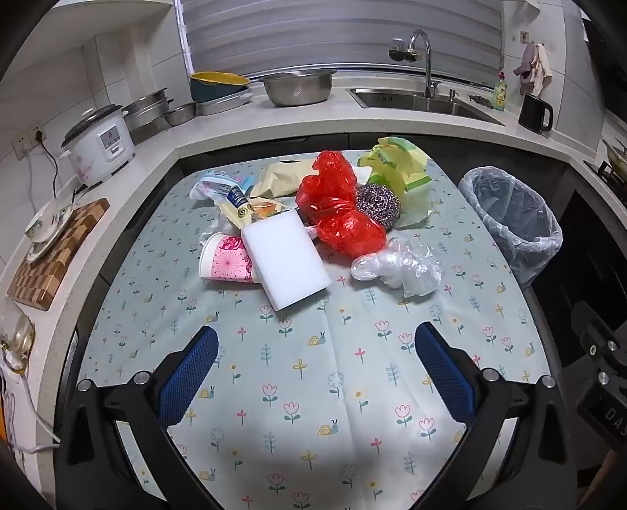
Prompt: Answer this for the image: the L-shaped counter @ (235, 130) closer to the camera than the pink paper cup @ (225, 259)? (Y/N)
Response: N

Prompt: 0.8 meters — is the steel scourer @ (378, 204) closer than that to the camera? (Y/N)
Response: Y

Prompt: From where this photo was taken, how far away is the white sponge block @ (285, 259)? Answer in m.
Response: 0.261

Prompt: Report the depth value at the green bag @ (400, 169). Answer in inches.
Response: 12.6

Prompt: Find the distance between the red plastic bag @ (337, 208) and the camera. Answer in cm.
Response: 29.3

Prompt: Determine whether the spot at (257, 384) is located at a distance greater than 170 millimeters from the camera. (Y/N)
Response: Y

